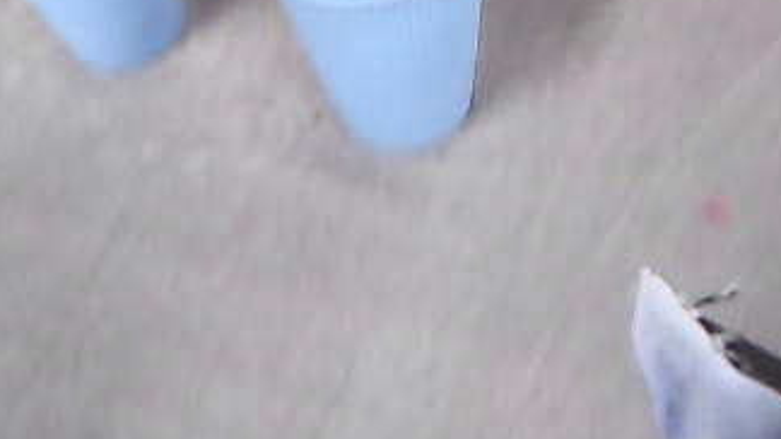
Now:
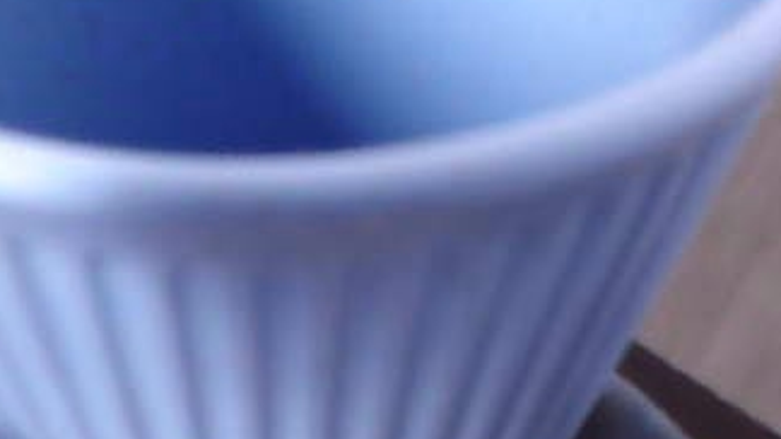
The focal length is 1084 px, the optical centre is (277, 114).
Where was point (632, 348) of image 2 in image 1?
on the gripper
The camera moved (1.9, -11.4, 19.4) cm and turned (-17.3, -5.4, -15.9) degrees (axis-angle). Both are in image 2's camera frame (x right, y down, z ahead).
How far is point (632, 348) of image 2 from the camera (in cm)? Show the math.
Same point in image 1: it moves with the camera, so can't triangulate
Estimated depth ≈ 11.6 cm
